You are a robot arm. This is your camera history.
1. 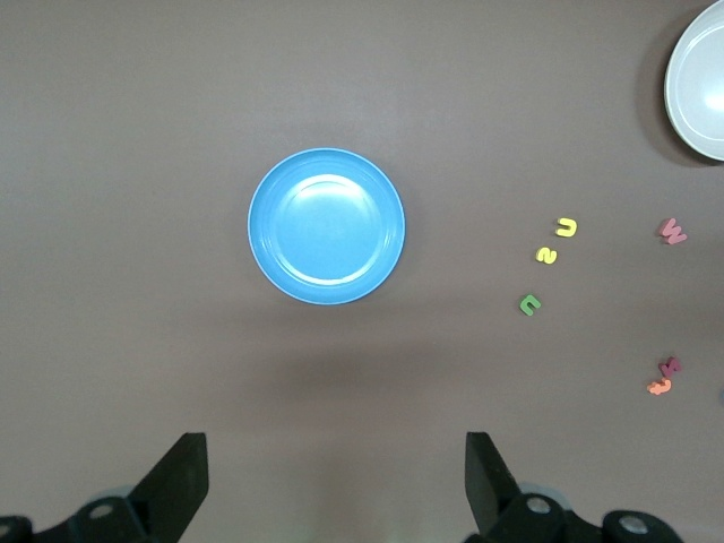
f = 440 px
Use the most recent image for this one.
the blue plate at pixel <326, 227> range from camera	56.9 centimetres
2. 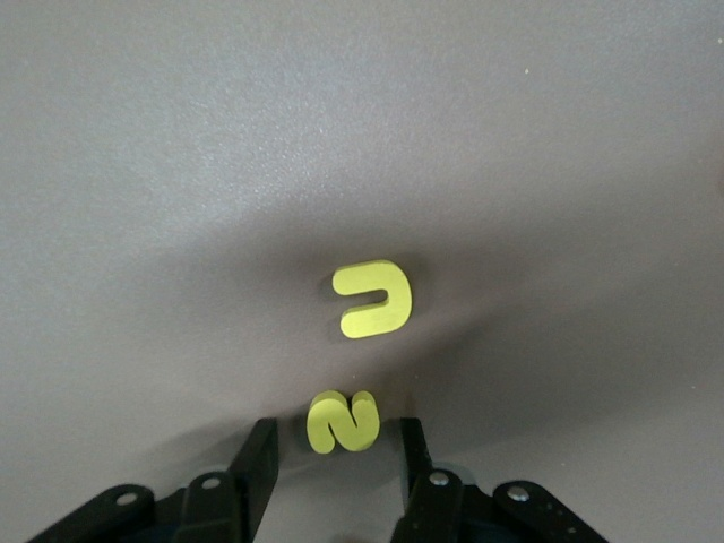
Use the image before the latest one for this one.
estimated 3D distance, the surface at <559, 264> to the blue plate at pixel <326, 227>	31.7 centimetres
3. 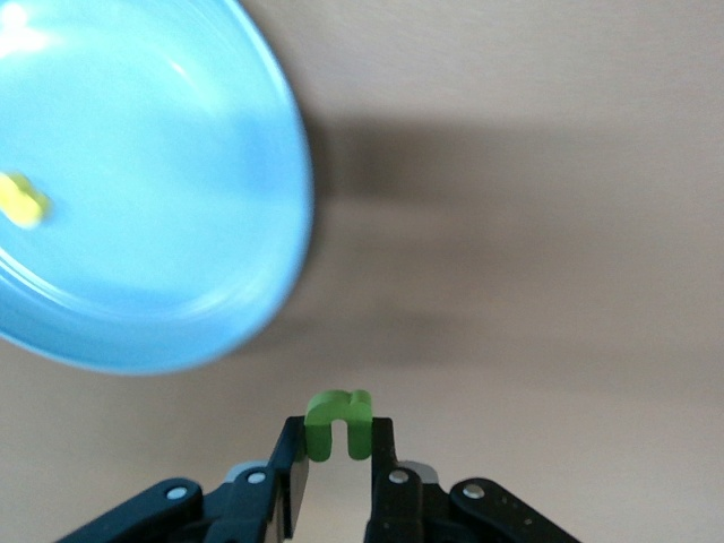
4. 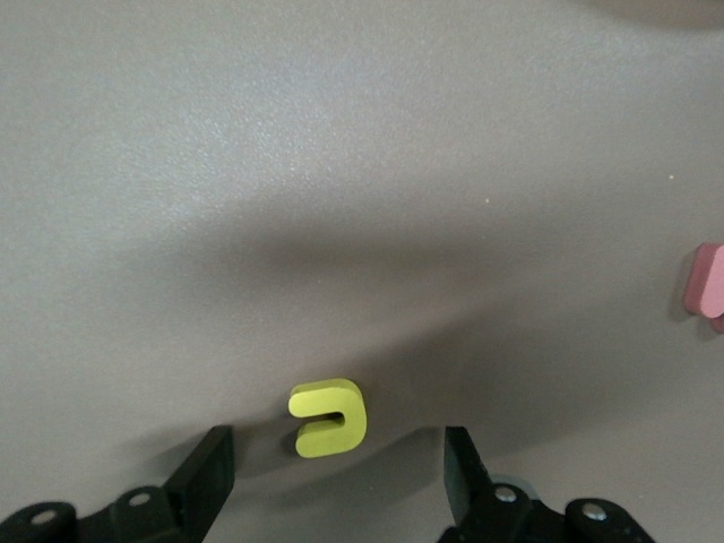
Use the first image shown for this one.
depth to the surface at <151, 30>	52.8 centimetres
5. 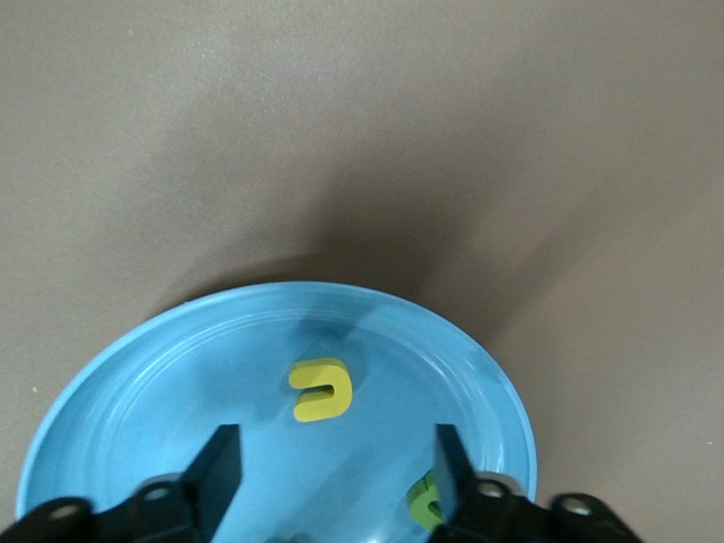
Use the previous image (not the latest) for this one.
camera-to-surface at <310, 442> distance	14.3 centimetres
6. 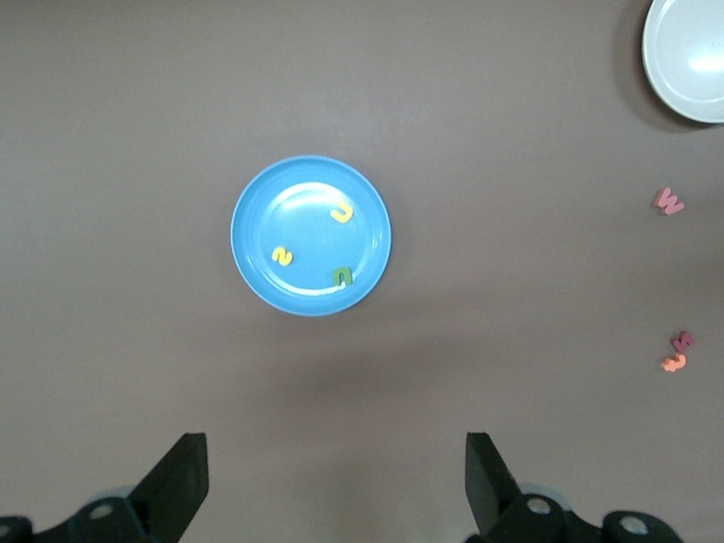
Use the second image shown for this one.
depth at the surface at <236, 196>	14.0 centimetres
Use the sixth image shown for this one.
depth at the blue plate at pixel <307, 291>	56.5 centimetres
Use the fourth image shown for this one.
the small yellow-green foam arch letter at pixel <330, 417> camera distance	15.0 centimetres
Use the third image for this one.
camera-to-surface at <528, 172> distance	19.2 centimetres
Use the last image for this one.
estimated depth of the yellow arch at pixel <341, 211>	55.2 centimetres
